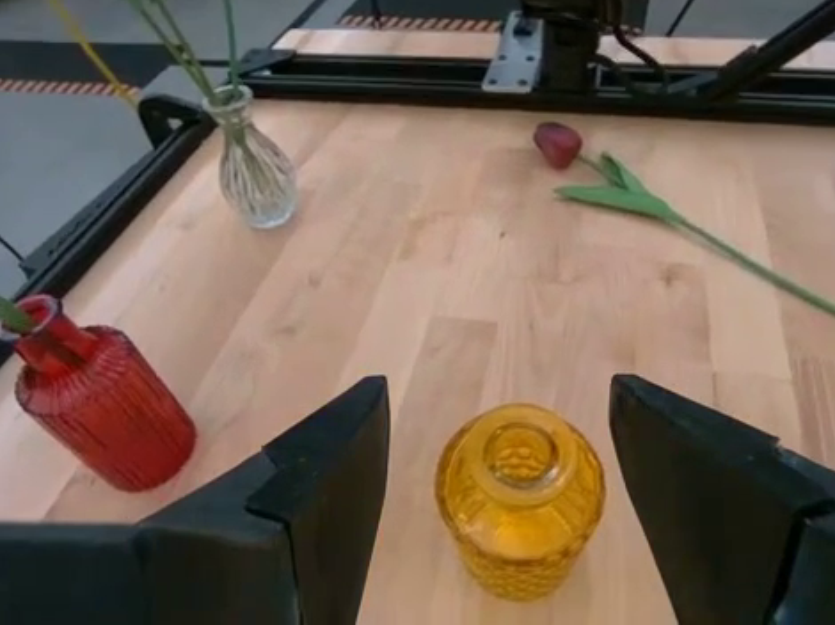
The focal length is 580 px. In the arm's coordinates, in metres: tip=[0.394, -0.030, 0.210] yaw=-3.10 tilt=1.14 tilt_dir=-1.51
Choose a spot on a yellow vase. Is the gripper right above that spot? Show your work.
Yellow vase: pixel (521, 494)
Going straight down, the gripper lands: below the image
Error right in the image: about 0.013 m
Error up in the image: about 0.044 m
Image right, in the arm's axes = (cos(yaw), sin(yaw)) = (cos(-3.10), sin(-3.10)) = (-0.999, -0.042)
Image up, in the arm's axes = (-sin(yaw), cos(yaw)) = (0.042, -0.999)
Move = error right * image right + error up * image up = 0.013 * (-0.999, -0.042) + 0.044 * (0.042, -0.999) = (-0.011, -0.045) m
Target = tip + move = (0.394, -0.030) + (-0.011, -0.045) = (0.383, -0.075) m
Length of the move = sqrt((-0.011)^2 + (-0.045)^2) = 0.046 m
Lined up (within 0.02 m)? 0.046 >= 0.02, so no
